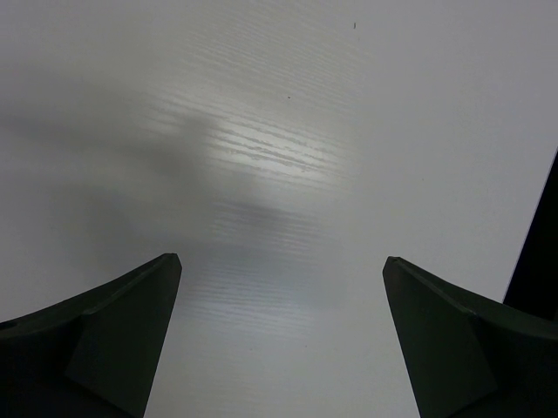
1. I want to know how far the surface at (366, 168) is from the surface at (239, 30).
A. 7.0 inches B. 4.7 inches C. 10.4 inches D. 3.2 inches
B
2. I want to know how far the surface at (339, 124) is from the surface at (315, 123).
0.7 inches.
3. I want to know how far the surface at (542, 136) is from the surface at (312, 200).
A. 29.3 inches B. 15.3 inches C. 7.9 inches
C
